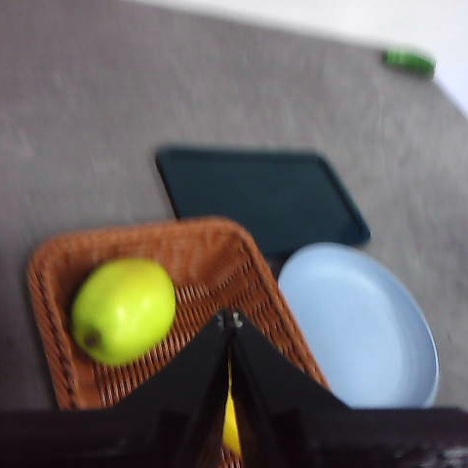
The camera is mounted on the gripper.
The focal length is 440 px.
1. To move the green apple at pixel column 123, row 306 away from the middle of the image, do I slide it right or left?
left
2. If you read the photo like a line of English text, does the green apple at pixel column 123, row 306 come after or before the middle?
before
